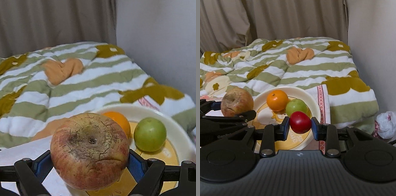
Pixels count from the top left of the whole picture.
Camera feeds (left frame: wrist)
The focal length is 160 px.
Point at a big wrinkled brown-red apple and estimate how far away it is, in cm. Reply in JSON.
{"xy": [90, 151], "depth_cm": 11.4}
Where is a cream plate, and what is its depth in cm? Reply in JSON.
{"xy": [173, 124], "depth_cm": 24.4}
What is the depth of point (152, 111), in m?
0.268
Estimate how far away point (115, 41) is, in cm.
120.9
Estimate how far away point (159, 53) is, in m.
0.797
